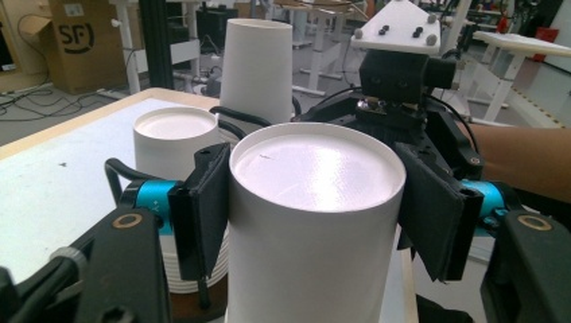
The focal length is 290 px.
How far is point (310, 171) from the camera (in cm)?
9.1
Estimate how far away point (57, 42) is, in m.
2.005
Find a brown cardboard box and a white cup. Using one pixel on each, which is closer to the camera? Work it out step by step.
Brown cardboard box: at (80, 38), depth ≈ 210.0 cm
White cup: at (175, 131), depth ≈ 18.4 cm
Depths: 18.4 < 210.0
Closer to the camera: white cup
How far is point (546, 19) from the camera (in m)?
3.483
